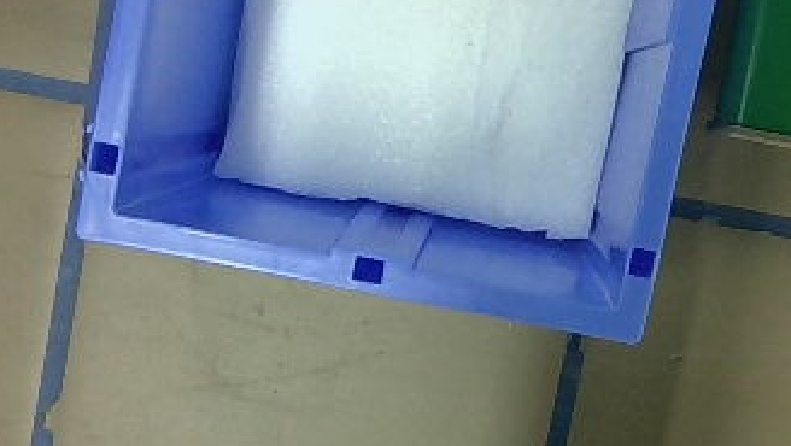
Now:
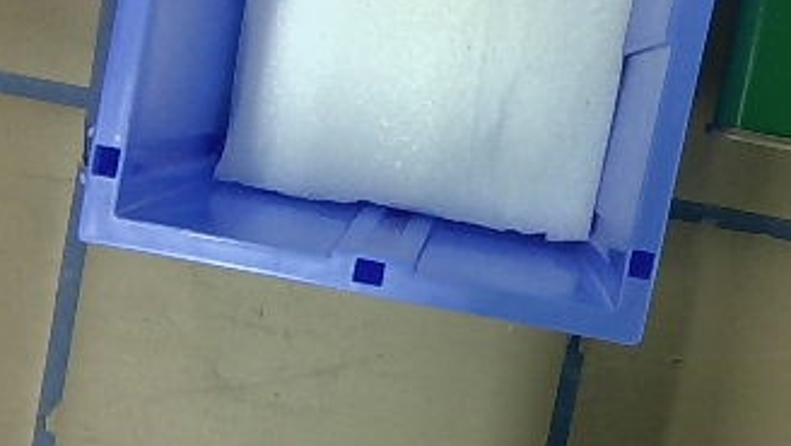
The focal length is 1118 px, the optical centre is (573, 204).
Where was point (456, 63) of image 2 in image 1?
[457, 61]
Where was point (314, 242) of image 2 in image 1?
[314, 240]
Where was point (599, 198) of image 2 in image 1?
[599, 196]
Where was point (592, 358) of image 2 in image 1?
[592, 356]
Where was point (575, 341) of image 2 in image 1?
[575, 339]
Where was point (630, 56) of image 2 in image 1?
[631, 54]
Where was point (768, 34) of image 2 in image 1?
[769, 32]
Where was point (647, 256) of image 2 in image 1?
[648, 254]
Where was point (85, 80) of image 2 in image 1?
[84, 77]
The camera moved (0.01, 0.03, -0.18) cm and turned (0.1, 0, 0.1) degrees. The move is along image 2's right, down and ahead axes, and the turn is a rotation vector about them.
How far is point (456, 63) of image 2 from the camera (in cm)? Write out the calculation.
In image 1: (457, 61)
Lens distortion: small
Without the rotation = (457, 61) rotated by (-0.1, 0, -0.1) degrees = (457, 63)
Disparity in x = 457 - 456 = 1 px, too small to triangulate
Estimated depth ~ 49.6 cm
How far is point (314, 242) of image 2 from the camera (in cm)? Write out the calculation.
In image 1: (314, 240)
Lens distortion: small
Without the rotation = (314, 240) rotated by (-0.1, 0, -0.1) degrees = (314, 242)
Disparity in x = 314 - 314 = 0 px, too small to triangulate
Estimated depth ~ 41.9 cm
